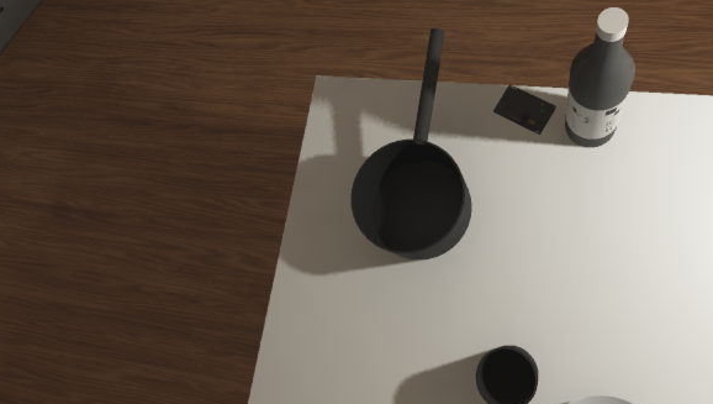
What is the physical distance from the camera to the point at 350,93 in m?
0.962

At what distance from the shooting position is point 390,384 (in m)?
0.828

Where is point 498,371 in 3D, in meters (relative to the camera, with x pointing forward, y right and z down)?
(0.777, 0.206, 0.244)

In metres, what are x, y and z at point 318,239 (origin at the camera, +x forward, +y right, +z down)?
(0.920, -0.061, 0.061)

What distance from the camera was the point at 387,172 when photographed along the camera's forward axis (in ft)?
2.925

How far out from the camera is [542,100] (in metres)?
0.846

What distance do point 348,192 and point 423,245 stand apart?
160 millimetres

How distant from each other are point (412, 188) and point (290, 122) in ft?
3.205

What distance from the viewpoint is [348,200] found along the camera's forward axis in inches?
36.14

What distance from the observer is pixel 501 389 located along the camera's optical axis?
77.0cm

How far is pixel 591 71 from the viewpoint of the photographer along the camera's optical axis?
0.612m

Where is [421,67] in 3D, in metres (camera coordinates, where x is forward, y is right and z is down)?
(1.676, 0.202, -0.416)

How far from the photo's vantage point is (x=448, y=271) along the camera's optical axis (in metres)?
0.837

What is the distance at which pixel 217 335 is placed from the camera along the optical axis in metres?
1.697
